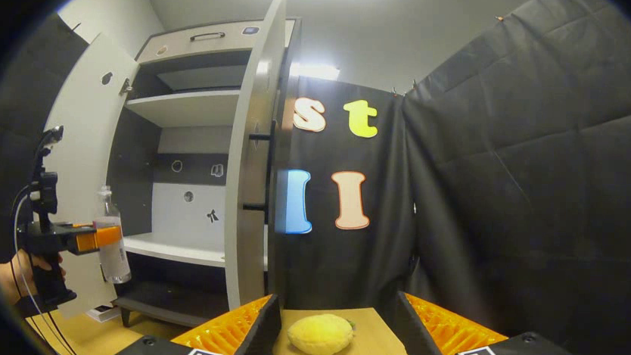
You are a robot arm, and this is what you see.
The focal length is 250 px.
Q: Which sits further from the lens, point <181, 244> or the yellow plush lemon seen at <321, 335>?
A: Point <181, 244>
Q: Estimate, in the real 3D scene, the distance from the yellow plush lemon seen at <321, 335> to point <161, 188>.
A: 81.0 cm
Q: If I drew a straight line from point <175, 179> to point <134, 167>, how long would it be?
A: 18.3 cm
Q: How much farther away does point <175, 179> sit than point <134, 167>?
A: 15.1 cm
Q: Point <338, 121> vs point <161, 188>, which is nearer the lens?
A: Point <161, 188>
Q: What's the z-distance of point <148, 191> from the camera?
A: 77.6 cm
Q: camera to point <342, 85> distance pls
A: 125.3 cm
